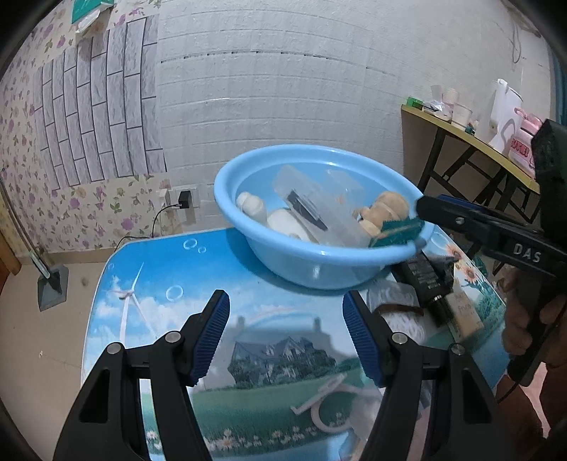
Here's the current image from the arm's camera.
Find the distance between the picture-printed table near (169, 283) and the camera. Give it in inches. About 8.9in.
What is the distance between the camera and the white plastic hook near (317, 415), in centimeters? About 13.3cm.
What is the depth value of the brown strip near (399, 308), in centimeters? About 18.0cm.
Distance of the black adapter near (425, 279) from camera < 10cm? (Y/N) N.
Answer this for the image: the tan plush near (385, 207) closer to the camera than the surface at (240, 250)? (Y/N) Y.
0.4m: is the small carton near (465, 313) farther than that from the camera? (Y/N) N.
